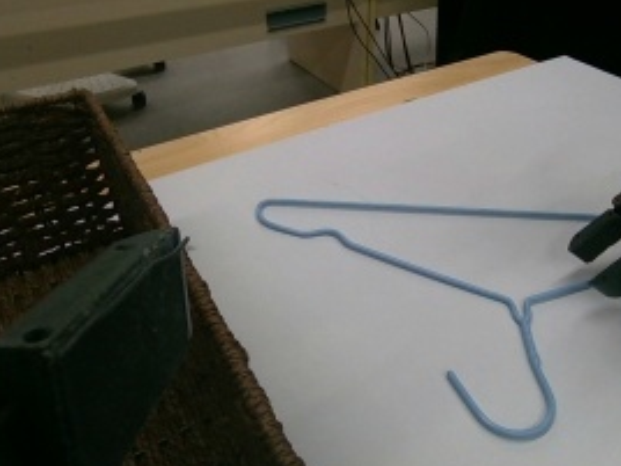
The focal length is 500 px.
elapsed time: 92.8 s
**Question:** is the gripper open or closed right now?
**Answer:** wide open

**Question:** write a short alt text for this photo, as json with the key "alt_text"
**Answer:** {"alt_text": "a blue hanger lying on a white tabletop beside a dark woven basket, with dark gripper fingers at the edges"}

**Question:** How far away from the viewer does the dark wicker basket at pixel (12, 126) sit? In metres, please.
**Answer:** 0.32 m

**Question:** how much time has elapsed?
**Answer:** 92.8 seconds have elapsed.

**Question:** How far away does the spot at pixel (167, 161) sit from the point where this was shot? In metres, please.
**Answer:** 0.52 m

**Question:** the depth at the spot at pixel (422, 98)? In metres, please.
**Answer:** 0.58 m

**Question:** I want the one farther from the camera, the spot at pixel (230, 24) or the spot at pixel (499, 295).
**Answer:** the spot at pixel (230, 24)

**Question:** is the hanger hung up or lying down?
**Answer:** it's lying flat on the white surface.

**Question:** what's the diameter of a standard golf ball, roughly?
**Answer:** about 43 mm

